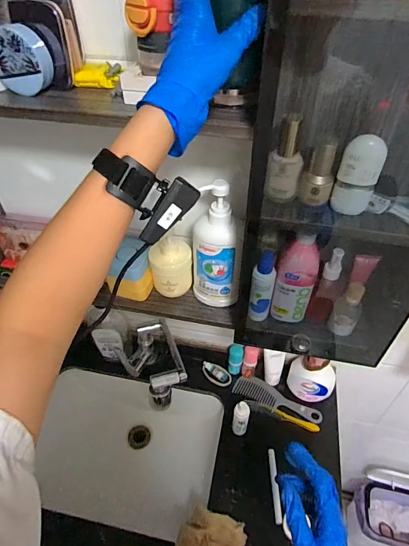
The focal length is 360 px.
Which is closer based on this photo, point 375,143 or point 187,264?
point 375,143

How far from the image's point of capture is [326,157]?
1.437 feet

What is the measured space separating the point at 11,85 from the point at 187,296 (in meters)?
0.43

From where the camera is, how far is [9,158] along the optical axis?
70.8cm

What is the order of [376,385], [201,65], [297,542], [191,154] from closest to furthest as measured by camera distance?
[201,65]
[297,542]
[191,154]
[376,385]

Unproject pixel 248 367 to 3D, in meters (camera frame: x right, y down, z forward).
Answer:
(0.108, 0.231, 0.878)

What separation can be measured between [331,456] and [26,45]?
2.932 feet

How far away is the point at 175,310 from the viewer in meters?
0.70

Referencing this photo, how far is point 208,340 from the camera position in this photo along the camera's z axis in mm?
916

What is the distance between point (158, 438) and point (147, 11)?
0.91m

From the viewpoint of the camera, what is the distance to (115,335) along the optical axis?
877mm

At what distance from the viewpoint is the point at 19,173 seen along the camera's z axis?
2.415ft

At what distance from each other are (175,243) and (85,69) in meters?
0.29

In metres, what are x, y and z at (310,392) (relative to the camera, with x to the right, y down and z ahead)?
(0.241, 0.272, 0.823)

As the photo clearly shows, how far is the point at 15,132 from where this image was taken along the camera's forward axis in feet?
2.28

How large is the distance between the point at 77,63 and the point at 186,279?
374 mm

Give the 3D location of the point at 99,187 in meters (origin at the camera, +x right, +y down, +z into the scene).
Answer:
(-0.089, -0.072, 0.307)

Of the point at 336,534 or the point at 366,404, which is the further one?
the point at 366,404

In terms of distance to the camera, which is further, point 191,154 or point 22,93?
point 191,154

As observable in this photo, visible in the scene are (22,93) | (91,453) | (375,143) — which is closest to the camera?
(375,143)

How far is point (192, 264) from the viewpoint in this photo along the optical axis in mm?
659

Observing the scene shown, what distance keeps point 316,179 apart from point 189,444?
2.480 feet

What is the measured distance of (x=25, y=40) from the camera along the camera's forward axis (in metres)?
0.41
